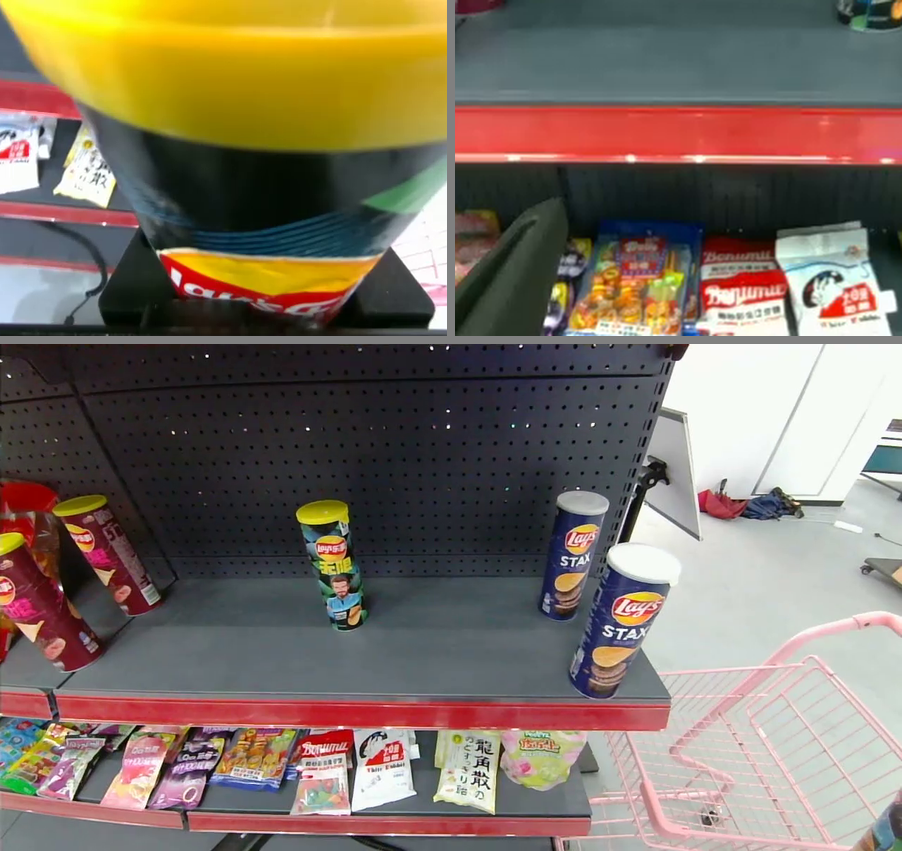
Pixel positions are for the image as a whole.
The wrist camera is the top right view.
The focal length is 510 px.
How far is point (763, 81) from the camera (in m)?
0.390
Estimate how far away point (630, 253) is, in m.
0.770
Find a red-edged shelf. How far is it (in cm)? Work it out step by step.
Location: (695, 130)
Opposite edges: (802, 164), (803, 109)
Size in pixels = √((803 − 802)² + (164 − 109)²) = 55 px
Actual size ≈ 3.8 cm
Depth = focal length × actual size ÷ size in pixels = 510 × 3.8 ÷ 55 = 35.2 cm
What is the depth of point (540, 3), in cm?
52.6
